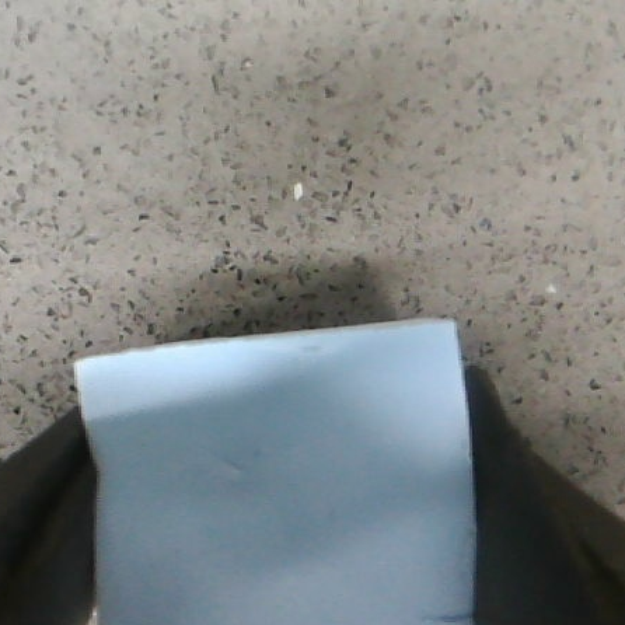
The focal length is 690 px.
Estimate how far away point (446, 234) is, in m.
0.163
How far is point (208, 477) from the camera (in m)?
0.102
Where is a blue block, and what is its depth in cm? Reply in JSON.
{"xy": [278, 492], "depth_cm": 10.2}
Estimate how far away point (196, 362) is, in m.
0.104
